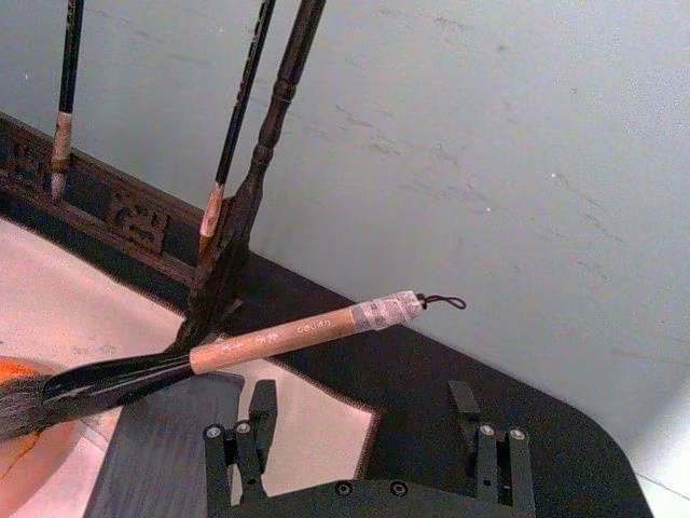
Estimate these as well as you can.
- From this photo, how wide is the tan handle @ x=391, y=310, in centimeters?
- 1.3 cm
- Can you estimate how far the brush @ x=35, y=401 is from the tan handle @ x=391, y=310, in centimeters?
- 18.0 cm
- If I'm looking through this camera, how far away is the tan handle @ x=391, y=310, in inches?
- 8.0 in
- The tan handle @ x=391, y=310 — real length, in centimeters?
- 11.7 cm
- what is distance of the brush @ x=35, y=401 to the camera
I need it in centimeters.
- 20.6 cm
